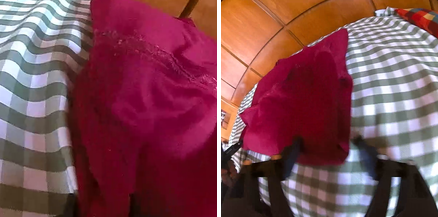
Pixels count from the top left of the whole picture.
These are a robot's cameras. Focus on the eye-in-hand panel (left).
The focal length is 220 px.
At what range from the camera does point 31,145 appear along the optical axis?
0.14m

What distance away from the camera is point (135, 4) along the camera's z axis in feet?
0.89

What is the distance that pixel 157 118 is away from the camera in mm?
155

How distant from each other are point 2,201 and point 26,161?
3.0cm

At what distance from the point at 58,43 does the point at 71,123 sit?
0.10 m

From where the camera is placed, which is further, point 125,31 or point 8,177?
point 125,31

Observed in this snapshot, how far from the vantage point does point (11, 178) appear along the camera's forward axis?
0.383ft

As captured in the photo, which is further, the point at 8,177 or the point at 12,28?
the point at 12,28

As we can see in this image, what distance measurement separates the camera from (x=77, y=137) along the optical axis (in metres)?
0.14

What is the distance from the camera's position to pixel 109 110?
0.15 metres

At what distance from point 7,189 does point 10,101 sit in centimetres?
6.7

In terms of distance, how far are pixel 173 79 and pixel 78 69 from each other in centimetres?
8.4

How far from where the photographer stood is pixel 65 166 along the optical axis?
0.13 m

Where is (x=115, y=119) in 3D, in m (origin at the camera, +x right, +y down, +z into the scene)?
(0.004, 0.007, 0.147)

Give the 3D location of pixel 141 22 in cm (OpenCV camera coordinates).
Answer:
(3.8, -9.9, 24.3)

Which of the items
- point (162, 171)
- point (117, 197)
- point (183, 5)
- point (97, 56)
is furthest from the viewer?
point (183, 5)

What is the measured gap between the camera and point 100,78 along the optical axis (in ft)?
0.57

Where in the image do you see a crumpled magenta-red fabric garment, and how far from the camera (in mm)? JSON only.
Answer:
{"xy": [175, 135], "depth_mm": 149}
